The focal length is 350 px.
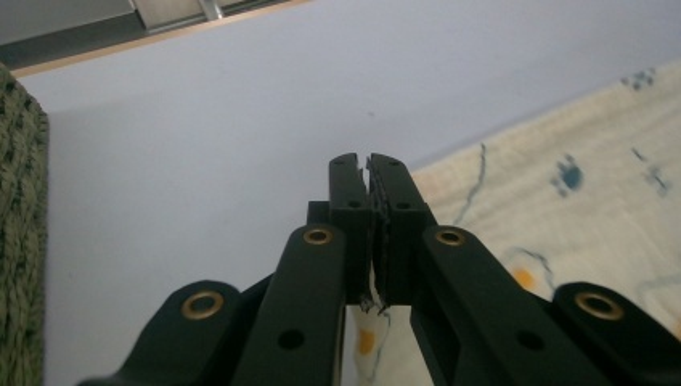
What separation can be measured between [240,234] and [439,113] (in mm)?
129

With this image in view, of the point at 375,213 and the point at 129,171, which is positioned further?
the point at 129,171

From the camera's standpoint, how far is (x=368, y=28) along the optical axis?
24.8 cm

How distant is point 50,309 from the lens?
5.53 inches

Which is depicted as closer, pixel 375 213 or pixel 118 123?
pixel 375 213

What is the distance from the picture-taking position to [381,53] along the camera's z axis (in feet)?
0.761

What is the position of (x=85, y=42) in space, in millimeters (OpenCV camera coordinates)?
(-942, -557, 1279)

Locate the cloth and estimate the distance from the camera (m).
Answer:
(579, 200), 0.164 m

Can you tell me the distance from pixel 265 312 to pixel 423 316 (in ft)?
0.126

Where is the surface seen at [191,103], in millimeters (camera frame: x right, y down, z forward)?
(-88, -53, 206)

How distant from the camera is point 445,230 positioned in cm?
7.9

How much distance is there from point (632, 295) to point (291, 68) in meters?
0.208

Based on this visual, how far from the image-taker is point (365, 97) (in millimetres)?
209

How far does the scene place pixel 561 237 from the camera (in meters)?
0.151

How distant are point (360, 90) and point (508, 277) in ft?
0.552

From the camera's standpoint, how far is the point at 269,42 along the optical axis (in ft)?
0.783

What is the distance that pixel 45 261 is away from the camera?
152mm

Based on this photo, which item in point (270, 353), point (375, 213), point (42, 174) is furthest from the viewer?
point (42, 174)
